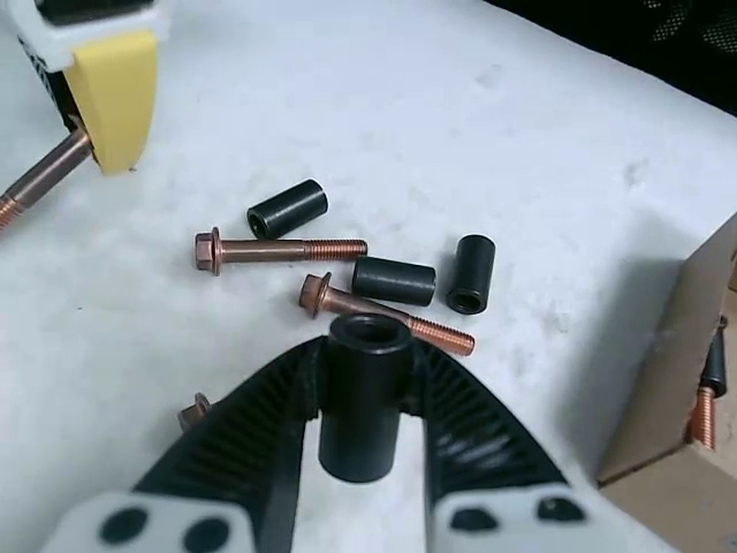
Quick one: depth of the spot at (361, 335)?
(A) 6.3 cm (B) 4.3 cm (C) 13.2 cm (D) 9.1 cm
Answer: (C)
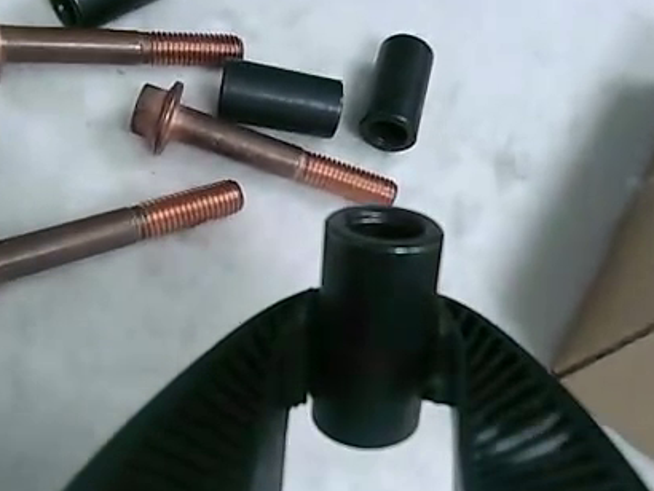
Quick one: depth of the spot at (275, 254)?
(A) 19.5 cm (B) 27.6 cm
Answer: (A)
